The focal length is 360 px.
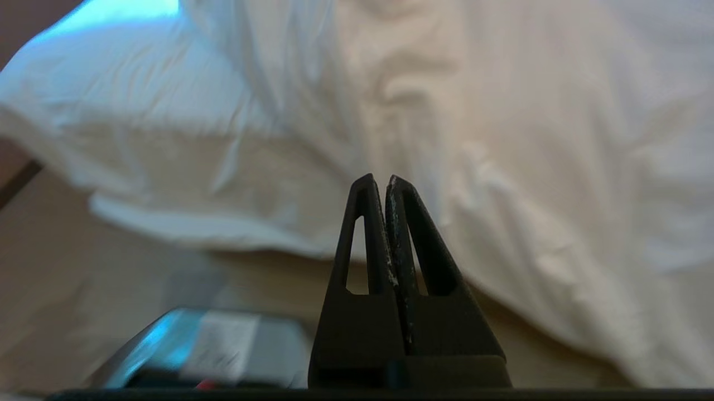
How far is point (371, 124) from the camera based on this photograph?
0.279 metres

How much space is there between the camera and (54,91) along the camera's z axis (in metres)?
0.548

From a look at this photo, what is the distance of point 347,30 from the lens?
25.5 centimetres

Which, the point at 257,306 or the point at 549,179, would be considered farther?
the point at 257,306

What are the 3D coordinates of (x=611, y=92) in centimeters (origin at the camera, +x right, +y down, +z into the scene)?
(21.1, -9.3, 29.7)

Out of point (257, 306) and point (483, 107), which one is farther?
point (257, 306)

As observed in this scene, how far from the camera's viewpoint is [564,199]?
0.323 m

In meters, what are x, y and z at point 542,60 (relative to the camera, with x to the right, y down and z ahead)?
(0.164, -0.128, 0.319)

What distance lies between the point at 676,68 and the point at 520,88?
4.76 inches

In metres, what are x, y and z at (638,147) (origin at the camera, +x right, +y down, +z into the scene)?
(0.233, -0.047, 0.297)

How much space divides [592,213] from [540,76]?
0.434ft

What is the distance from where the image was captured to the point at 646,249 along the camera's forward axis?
1.069ft

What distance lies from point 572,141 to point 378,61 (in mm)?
181

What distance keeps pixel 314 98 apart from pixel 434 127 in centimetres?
10.0

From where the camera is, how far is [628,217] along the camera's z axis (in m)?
0.322

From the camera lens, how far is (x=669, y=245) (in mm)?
315

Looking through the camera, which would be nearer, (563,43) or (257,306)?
(563,43)

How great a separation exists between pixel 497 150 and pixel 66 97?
2.023 feet

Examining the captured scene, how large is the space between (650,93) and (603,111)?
0.038 metres

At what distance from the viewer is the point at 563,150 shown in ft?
1.010

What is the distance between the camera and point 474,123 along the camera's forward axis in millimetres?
322
